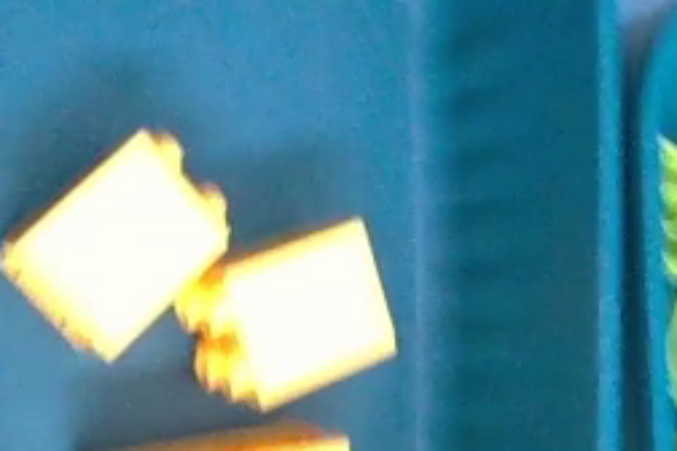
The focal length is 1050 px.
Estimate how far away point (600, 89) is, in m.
0.245
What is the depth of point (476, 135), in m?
0.286
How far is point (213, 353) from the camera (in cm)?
26.1
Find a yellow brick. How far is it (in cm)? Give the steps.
Pixel: (114, 251)
Edge pixels: (46, 313), (184, 181)
Size in pixels = sqrt((184 - 46)^2 + (313 - 181)^2) = 191 px
Actual size: about 4.3 cm
Distance = focal length * actual size / size in pixels = 1050 * 4.3 / 191 = 23.6 cm
